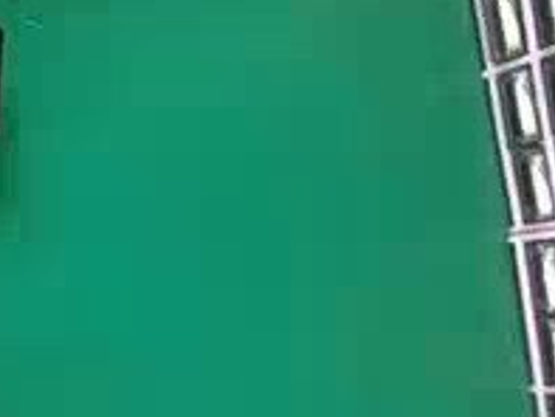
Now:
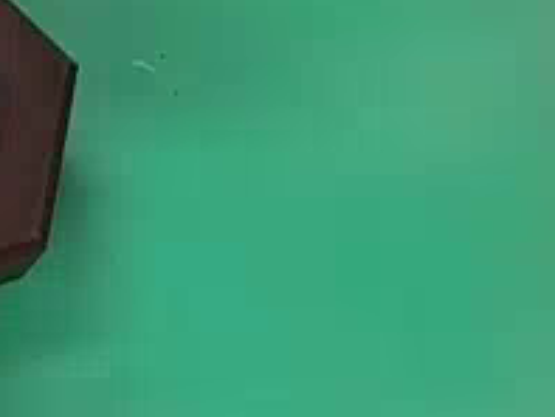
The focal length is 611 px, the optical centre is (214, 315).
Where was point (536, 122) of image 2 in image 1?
[304, 66]
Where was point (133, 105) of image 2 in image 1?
[28, 53]
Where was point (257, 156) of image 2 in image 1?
[113, 88]
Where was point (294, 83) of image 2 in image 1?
[135, 38]
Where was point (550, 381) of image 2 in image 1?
[315, 241]
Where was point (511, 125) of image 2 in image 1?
[286, 68]
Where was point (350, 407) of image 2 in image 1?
[182, 253]
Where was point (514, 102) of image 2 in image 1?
[288, 52]
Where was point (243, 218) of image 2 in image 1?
[106, 130]
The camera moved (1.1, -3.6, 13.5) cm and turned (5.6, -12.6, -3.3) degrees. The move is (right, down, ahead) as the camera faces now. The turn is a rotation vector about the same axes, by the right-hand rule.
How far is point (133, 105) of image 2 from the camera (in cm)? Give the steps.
In image 1: (28, 53)
Lens distortion: small
Corrected for the turn = (28, 53) rotated by (-5.6, 12.6, 3.3) degrees = (184, 124)
Shift in x = 184 - 133 = 51 px
Pixels from centre = 184 - 214 = -30 px
Depth = (focal length · move right - pixels from centre · move ahead) / shift = (611 · 1.1 - (-30) · 13.5) / 51 = (672.1 - (-405)) / 51 = 1077.1 / 51 = 21.1 cm
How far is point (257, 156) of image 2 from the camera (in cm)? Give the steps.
In image 1: (113, 88)
Lens distortion: small
Corrected for the turn = (113, 88) rotated by (-5.6, 12.6, 3.3) degrees = (260, 154)
Shift in x = 260 - 257 = 3 px, too small to triangulate
Depth ≈ 23.6 cm
